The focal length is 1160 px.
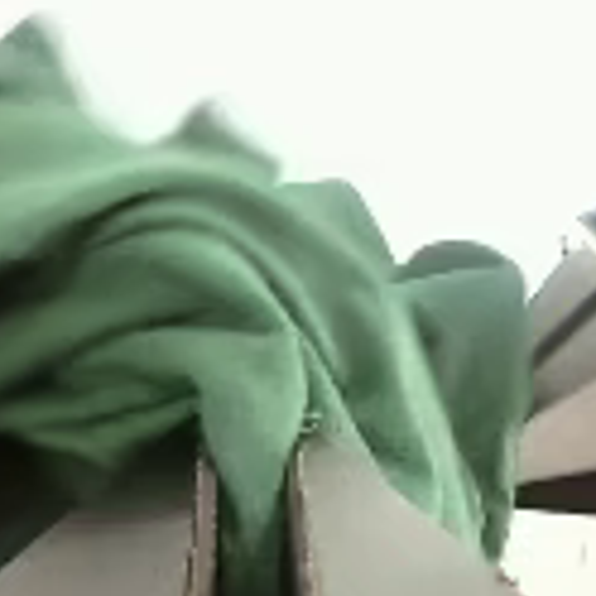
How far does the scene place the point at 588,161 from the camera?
2.043 feet

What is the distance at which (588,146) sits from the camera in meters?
0.62

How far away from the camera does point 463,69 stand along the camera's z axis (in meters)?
0.53

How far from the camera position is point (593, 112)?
2.073 feet

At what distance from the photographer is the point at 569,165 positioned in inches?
23.86

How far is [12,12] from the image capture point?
333 mm
